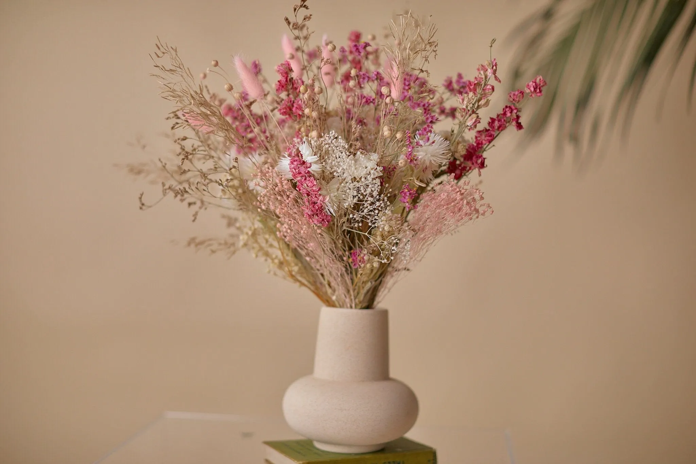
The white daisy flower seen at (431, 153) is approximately 4.1 centimetres in width.
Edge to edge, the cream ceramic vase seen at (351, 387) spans 16.3 centimetres.
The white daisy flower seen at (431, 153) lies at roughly 104.2 centimetres from the camera.
